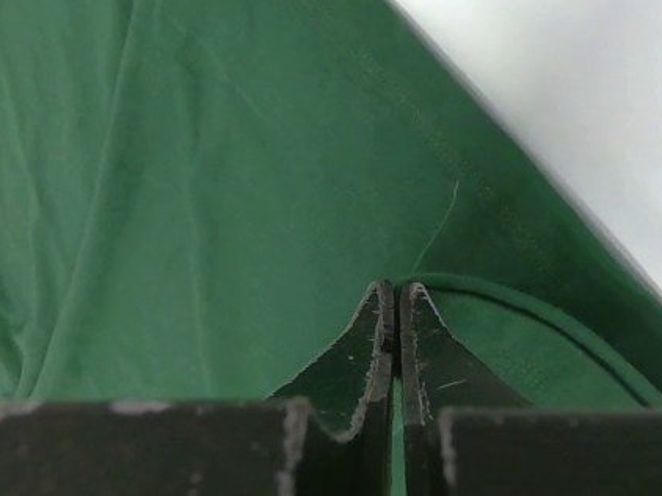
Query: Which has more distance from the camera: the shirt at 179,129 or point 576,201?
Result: shirt at 179,129
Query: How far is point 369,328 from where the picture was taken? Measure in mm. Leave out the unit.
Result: 111
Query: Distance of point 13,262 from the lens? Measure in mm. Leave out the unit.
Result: 437
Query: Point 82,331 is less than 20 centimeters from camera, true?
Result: no
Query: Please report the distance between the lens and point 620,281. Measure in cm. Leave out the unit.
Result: 16.9
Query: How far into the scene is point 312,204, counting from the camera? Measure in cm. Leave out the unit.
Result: 23.2
